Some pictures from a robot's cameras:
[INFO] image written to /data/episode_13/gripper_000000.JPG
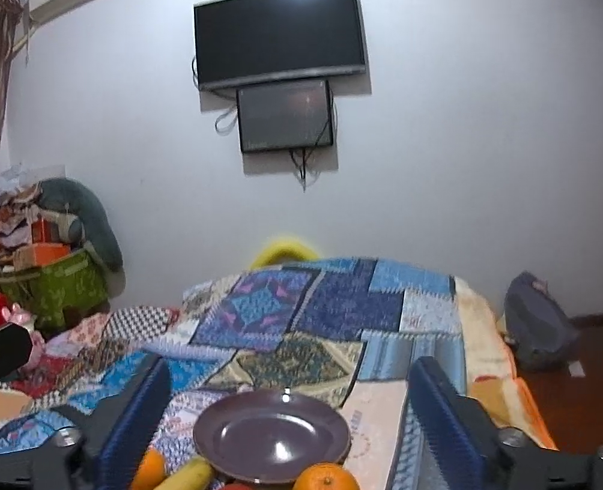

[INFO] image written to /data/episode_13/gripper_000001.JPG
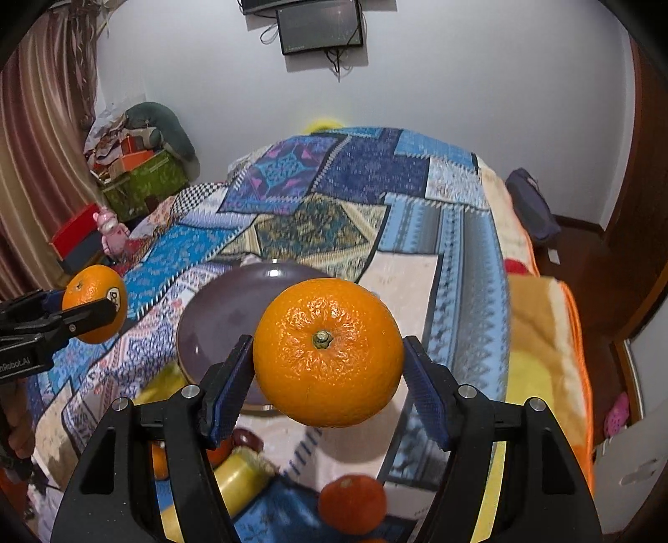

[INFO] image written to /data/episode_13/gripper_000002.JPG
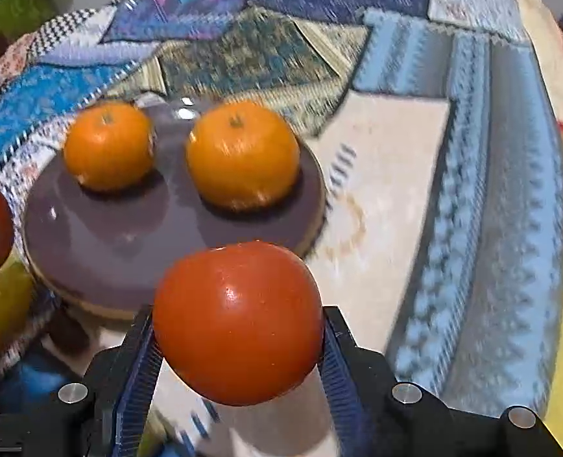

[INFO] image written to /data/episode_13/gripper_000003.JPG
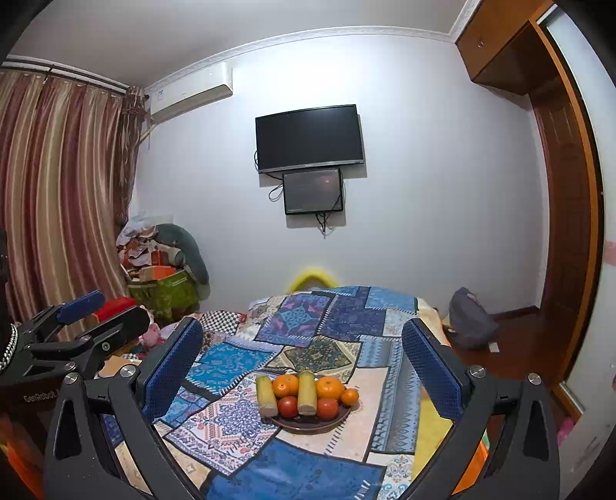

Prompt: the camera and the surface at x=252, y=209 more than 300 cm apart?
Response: no

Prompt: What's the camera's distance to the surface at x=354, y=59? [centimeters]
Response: 134 cm

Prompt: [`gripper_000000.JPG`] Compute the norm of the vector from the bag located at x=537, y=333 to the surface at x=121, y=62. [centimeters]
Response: 234 cm

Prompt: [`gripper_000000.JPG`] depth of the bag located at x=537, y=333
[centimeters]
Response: 135 cm

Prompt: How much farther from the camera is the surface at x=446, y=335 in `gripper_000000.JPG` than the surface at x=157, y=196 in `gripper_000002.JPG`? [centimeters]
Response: 38 cm

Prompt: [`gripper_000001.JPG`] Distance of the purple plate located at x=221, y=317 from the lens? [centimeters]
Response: 28 cm

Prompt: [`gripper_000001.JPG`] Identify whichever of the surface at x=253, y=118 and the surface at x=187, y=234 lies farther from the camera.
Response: the surface at x=253, y=118

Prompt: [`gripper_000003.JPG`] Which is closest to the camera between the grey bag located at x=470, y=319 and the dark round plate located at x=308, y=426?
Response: the dark round plate

